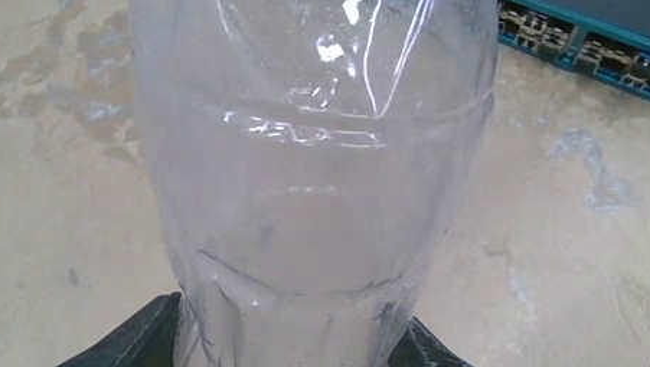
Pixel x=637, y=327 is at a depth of 319mm.
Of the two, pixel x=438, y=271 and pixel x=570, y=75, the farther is pixel x=570, y=75.
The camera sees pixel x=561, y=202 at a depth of 353mm.
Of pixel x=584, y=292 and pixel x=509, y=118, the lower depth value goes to pixel x=584, y=292.
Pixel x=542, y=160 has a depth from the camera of 366mm.
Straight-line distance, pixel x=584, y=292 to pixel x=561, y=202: 54mm.
